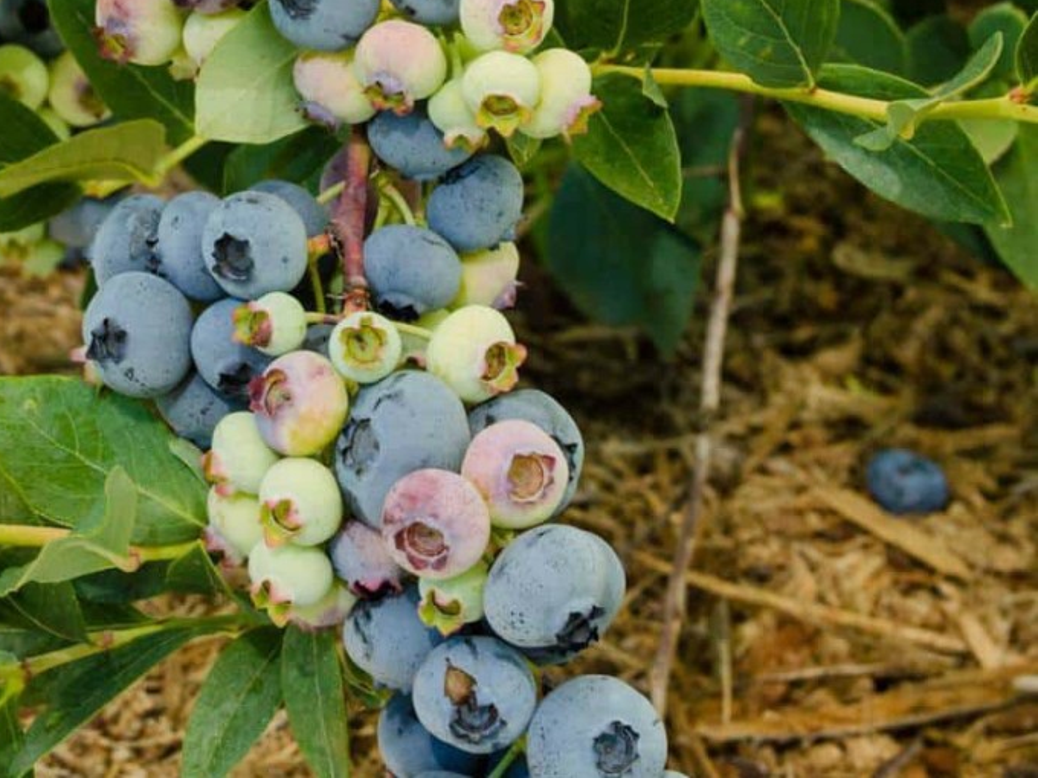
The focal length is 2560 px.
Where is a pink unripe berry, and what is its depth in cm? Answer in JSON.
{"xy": [435, 524], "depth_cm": 25.7}
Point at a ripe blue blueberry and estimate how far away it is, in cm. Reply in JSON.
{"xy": [397, 438], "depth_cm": 26.4}
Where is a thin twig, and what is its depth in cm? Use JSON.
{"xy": [705, 417], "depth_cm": 39.0}
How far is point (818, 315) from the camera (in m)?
0.505
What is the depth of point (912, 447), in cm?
46.4
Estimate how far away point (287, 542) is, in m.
0.270
